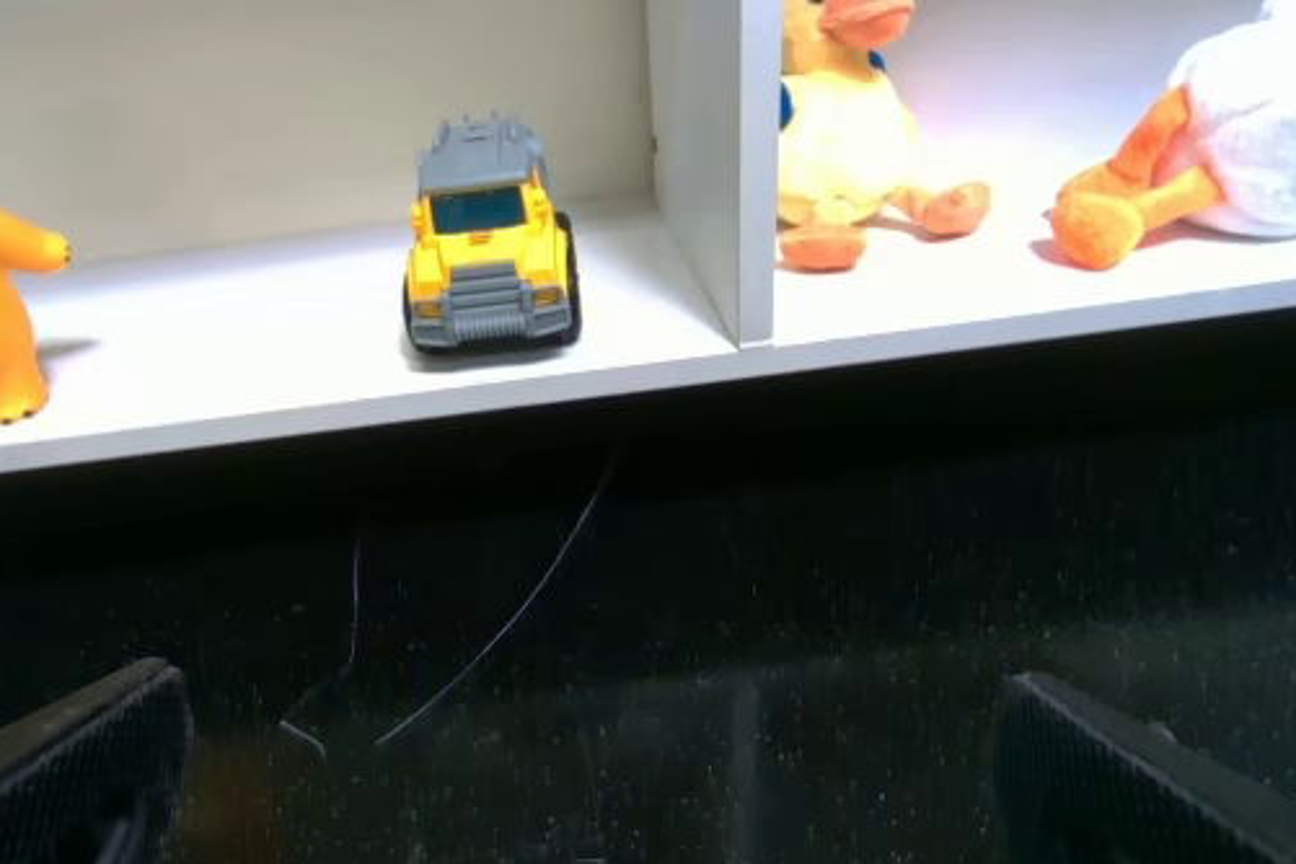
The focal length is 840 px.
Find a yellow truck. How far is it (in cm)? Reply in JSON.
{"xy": [490, 296], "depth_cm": 28.5}
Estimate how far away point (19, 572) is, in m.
0.40
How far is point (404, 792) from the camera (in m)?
0.27
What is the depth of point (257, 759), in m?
0.29
